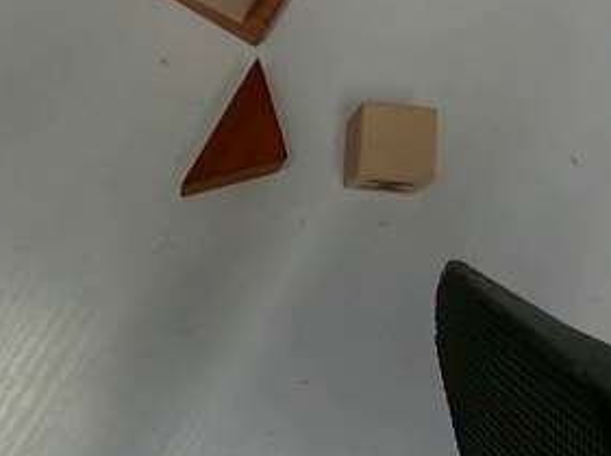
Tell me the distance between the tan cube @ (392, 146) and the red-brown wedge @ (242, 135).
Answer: About 2.3 inches.
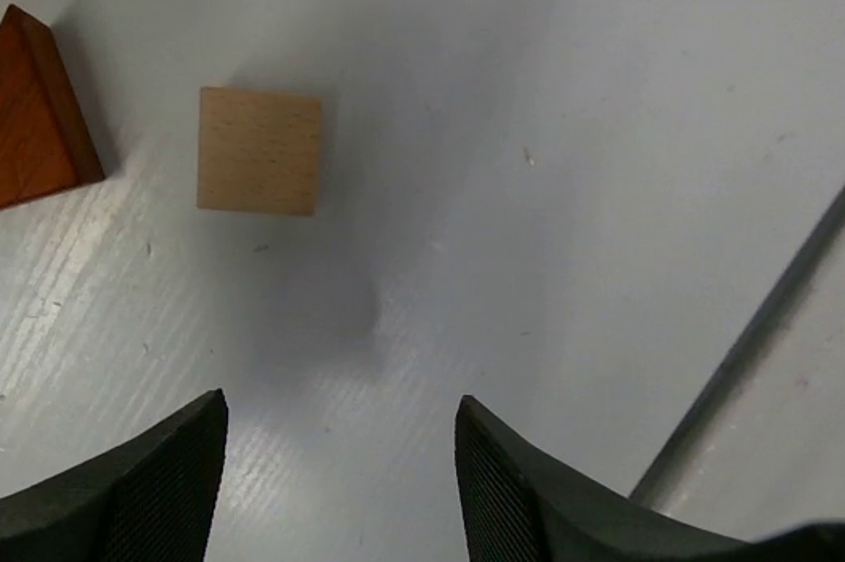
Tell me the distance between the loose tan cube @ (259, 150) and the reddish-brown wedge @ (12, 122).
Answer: About 2.3 inches.
